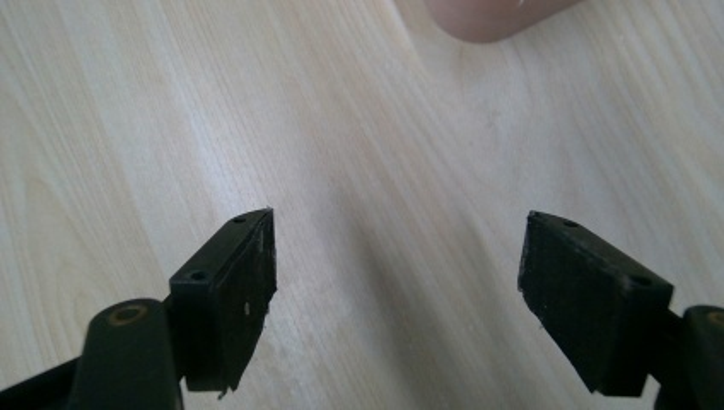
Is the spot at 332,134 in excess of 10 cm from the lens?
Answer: Yes
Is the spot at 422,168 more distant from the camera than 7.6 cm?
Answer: Yes
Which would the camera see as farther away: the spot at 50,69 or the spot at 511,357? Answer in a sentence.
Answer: Between the spot at 50,69 and the spot at 511,357, the one lying at greater depth is the spot at 50,69.
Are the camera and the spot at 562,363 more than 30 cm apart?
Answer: No
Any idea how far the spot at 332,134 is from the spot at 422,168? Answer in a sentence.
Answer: The spot at 422,168 lies at a distance from the spot at 332,134 of about 3.5 cm.
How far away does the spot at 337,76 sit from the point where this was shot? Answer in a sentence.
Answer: The depth of the spot at 337,76 is 13.7 cm.
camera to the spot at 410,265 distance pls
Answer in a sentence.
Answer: The distance from the camera to the spot at 410,265 comes out to 13.1 cm.
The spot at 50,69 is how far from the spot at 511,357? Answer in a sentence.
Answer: The spot at 511,357 and the spot at 50,69 sit about 20.9 cm from each other.
